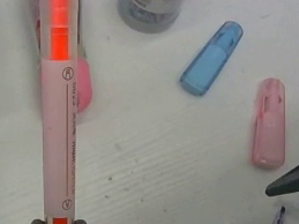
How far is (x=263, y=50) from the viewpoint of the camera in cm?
46.0

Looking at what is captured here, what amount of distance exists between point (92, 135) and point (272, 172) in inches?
6.32

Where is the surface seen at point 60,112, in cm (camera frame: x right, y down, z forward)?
(-2.5, 0.0, 12.4)

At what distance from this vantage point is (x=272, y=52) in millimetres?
461

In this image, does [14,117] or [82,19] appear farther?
[82,19]

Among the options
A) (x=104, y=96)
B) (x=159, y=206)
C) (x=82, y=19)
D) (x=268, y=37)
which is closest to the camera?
(x=159, y=206)

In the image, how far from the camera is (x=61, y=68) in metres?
0.121

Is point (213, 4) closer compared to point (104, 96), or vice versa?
point (104, 96)

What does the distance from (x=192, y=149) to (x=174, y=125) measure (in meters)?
0.026

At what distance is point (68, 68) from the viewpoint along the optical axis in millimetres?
122

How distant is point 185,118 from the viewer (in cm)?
41.1

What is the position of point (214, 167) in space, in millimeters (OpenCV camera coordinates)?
(55, 49, 398)

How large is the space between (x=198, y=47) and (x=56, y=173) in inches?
13.12

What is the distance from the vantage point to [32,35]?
0.410 m

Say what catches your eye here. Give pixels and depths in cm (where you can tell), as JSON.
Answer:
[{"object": "table", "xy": [166, 185], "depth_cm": 38.1}, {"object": "blue capsule", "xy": [213, 58], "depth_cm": 42.7}, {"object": "tube", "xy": [81, 87]}, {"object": "orange pen", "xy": [56, 69], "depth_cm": 12.1}]

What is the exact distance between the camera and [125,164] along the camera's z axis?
1.248ft

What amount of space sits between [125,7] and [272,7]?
154 mm

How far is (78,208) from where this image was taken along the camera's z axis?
1.167ft
